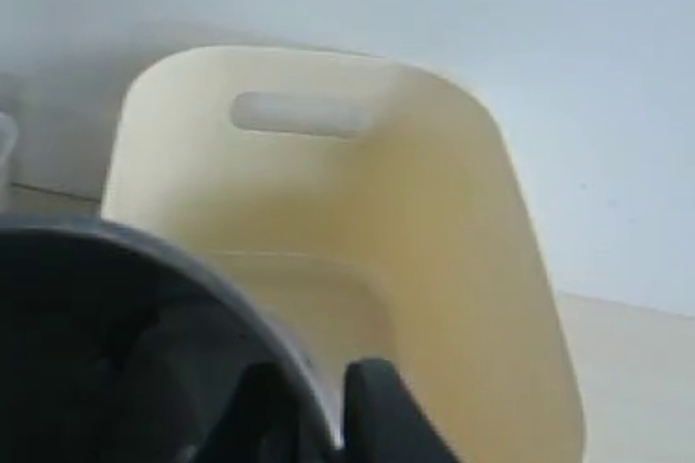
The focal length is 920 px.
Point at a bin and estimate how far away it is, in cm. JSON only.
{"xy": [344, 183], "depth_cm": 49.8}
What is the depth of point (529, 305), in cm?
39.6
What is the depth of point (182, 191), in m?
0.500
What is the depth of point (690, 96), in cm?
45.4
